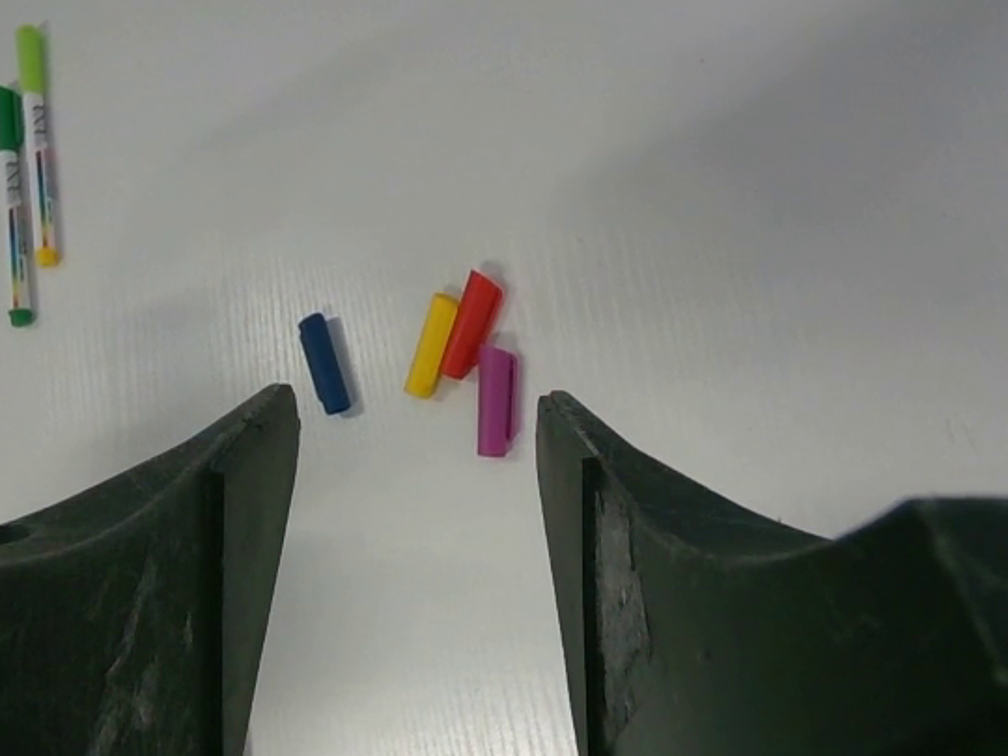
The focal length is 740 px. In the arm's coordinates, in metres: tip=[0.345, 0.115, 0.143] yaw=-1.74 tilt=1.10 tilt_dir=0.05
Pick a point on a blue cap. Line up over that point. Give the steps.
Blue cap: pixel (325, 364)
Where the gripper would land: (582, 418)
Error right in the image ≈ -0.104 m
Error up in the image ≈ 0.023 m
Image right, in the arm's axes = (cos(yaw), sin(yaw)) = (cos(-1.74), sin(-1.74)) = (-0.168, -0.986)
Image up, in the arm's axes = (-sin(yaw), cos(yaw)) = (0.986, -0.168)
Move = error right · image right + error up · image up = -0.104 · (-0.168, -0.986) + 0.023 · (0.986, -0.168) = (0.040, 0.099) m
Goal = tip + move = (0.345, 0.115) + (0.040, 0.099) = (0.385, 0.214) m
Distance to move = √(0.040² + 0.099²) = 0.107 m
Lined up before moving (within 0.02 m)? 0.107 ≥ 0.02, so no
